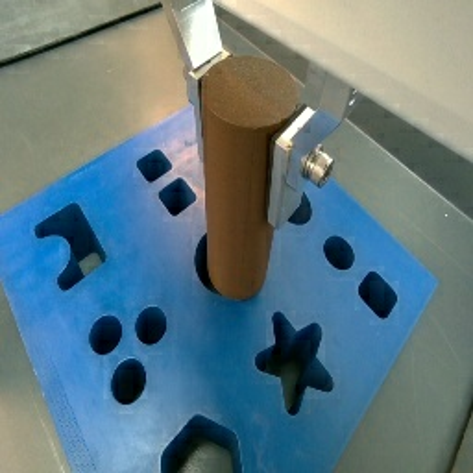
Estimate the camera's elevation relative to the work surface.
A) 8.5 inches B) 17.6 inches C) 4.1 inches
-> A)
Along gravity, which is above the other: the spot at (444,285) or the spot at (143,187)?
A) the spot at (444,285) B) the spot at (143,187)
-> B)
